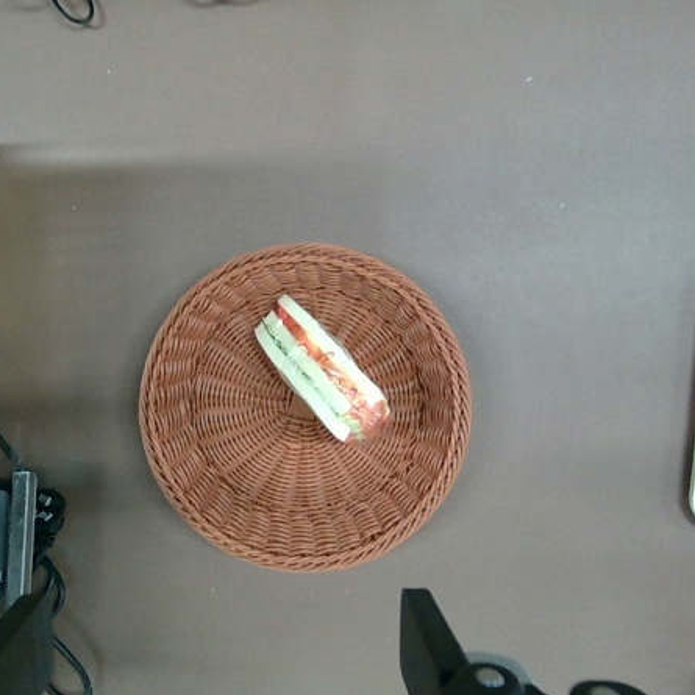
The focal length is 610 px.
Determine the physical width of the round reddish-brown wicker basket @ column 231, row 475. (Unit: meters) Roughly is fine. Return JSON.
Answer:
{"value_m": 0.29}
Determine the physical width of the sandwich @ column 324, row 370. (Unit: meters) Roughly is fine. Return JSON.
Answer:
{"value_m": 0.05}
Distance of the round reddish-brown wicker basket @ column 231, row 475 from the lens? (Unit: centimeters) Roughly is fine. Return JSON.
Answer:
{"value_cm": 58}
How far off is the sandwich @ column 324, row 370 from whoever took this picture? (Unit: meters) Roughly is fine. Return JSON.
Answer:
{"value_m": 0.49}
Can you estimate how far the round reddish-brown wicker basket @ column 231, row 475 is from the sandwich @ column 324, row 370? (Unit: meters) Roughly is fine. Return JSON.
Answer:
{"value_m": 0.16}
